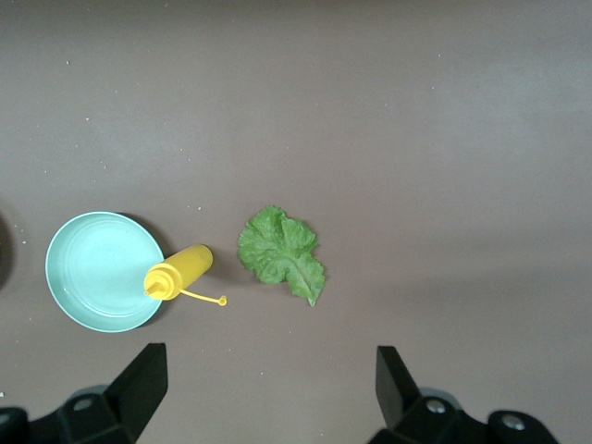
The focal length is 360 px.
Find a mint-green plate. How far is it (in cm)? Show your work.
Location: (102, 253)
Endpoints: (100, 330), (107, 212)
Size in pixels = √((107 − 100)² + (330 − 212)²) = 118 px
Real size ≈ 19.6 cm
Depth = focal length × real size / size in pixels = 360 × 19.6 / 118 = 59.8 cm
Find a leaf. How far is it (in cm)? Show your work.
Location: (276, 242)
Endpoints: (244, 231), (323, 271)
Size in pixels = √((323 − 244)² + (271 − 231)²) = 89 px
Real size ≈ 14.0 cm
Depth = focal length × real size / size in pixels = 360 × 14.0 / 89 = 56.6 cm
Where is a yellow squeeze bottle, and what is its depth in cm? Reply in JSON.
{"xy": [167, 279], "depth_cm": 42.9}
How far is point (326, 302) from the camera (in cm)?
57.8
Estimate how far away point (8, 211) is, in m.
0.59
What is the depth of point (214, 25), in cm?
52.9
